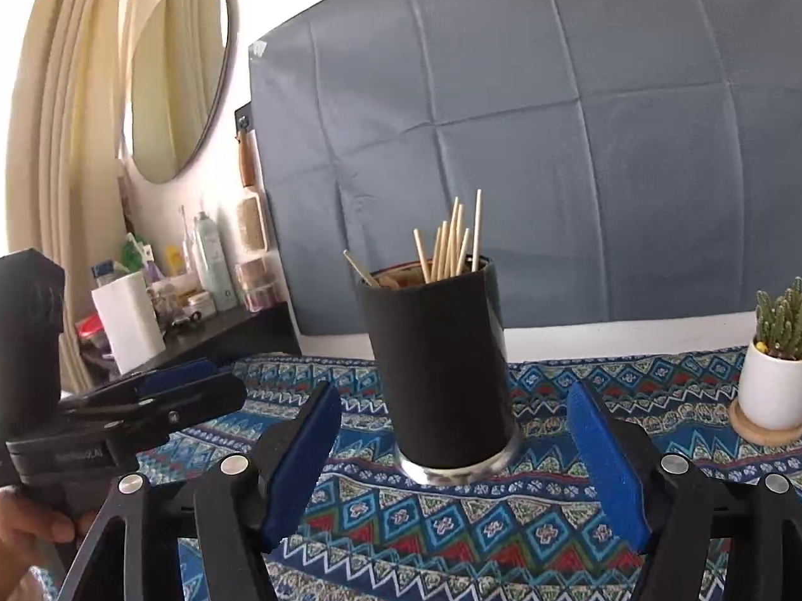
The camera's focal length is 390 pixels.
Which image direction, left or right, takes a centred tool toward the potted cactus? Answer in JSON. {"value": "right"}
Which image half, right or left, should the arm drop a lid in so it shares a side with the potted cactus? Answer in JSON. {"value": "right"}
